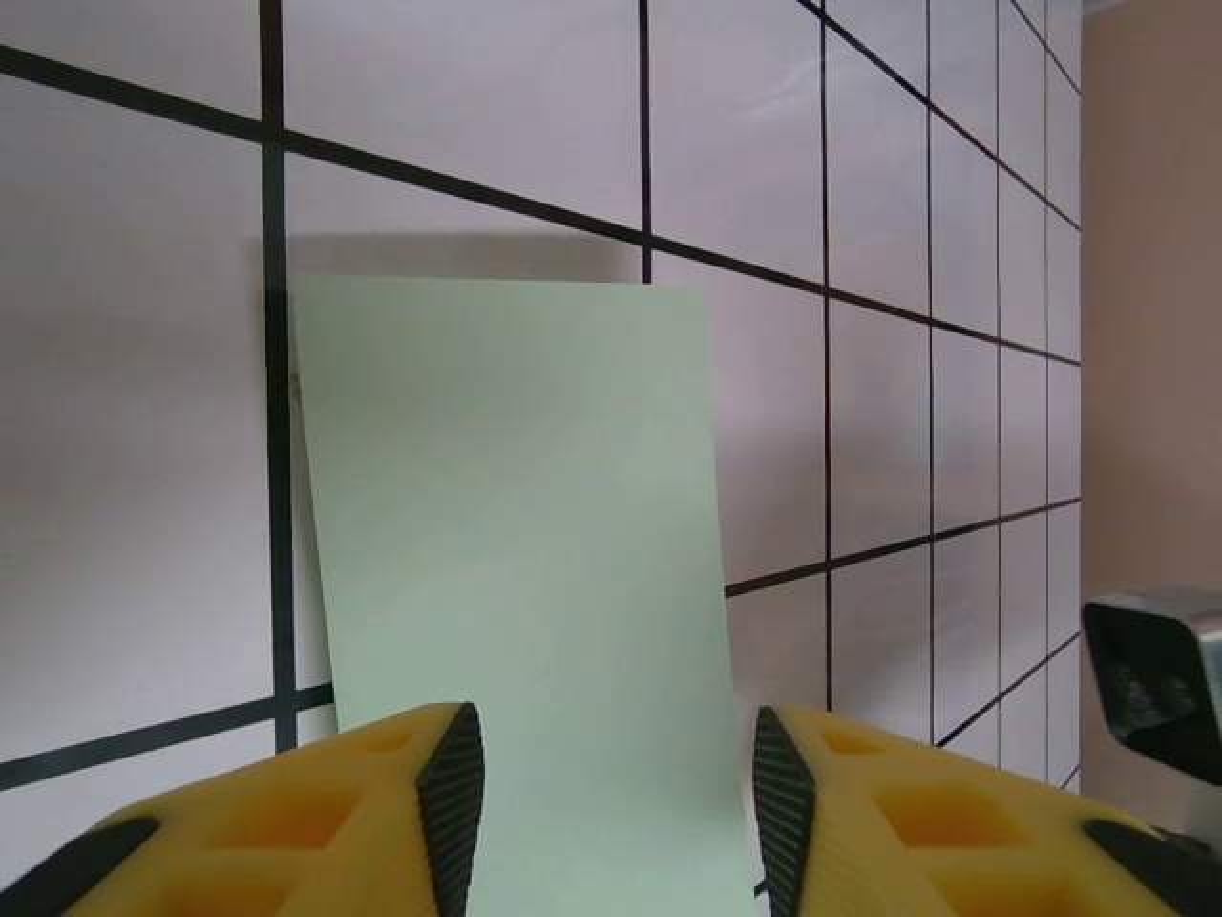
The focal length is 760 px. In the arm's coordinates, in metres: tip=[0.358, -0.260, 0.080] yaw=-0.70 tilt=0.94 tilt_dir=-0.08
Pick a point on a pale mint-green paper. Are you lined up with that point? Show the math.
Pale mint-green paper: pixel (510, 434)
Going straight down, the gripper lands at: (348, 656)
Error right in the image ≈ 0.032 m
Error up in the image ≈ 0.043 m
Image right, in the arm's axes = (cos(yaw), sin(yaw)) = (cos(-0.70), sin(-0.70)) = (0.765, -0.644)
Image up, in the arm's axes = (-sin(yaw), cos(yaw)) = (0.644, 0.765)
Move = error right * image right + error up * image up = 0.032 * (0.765, -0.644) + 0.043 * (0.644, 0.765) = (0.052, 0.012) m
Target = tip + move = (0.358, -0.260) + (0.052, 0.012) = (0.410, -0.248) m
Length of the move = sqrt(0.052^2 + 0.012^2) = 0.053 m
Lined up (within 0.02 m)? 0.053 >= 0.02, so no
